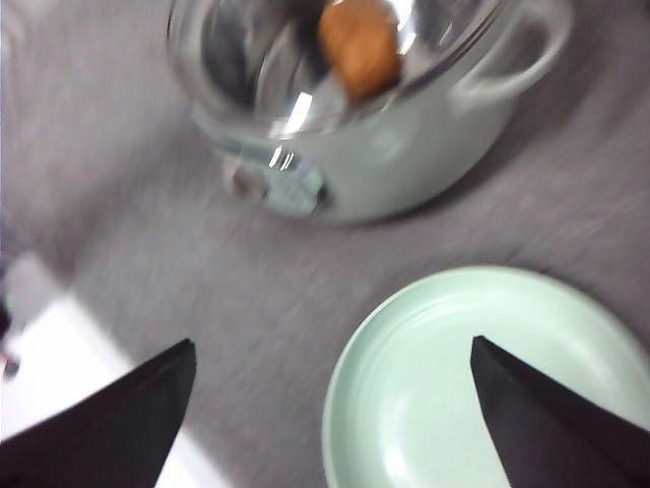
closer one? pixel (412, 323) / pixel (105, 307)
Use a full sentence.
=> Out of pixel (412, 323) and pixel (105, 307), closest to the camera is pixel (412, 323).
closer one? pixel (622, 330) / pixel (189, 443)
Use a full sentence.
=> Out of pixel (622, 330) and pixel (189, 443), closest to the camera is pixel (622, 330).
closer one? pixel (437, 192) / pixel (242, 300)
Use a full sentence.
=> Out of pixel (437, 192) and pixel (242, 300), closest to the camera is pixel (437, 192).
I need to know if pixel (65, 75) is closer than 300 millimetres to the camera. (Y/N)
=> N
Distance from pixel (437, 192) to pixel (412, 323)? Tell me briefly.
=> Straight-line distance, pixel (412, 323) to pixel (437, 192): 98 millimetres.
